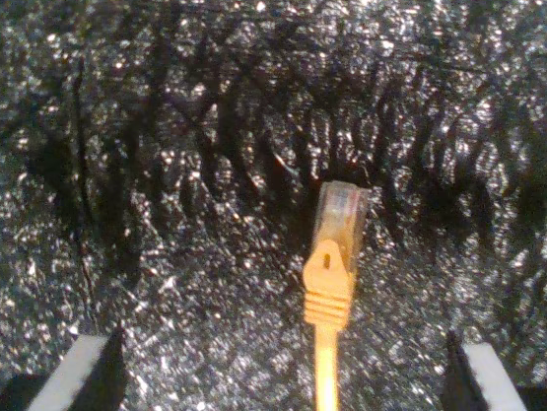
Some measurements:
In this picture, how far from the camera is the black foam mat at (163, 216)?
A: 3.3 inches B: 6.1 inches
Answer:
B
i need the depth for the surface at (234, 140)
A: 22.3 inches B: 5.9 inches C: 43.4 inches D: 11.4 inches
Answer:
B
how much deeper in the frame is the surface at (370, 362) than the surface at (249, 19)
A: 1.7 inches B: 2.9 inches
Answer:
A
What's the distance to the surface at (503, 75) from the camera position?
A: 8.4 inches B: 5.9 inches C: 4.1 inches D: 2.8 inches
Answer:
B
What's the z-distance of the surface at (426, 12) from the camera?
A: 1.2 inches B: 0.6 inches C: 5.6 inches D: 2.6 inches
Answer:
C
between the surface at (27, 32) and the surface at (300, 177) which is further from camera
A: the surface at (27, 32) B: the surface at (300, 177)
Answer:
B
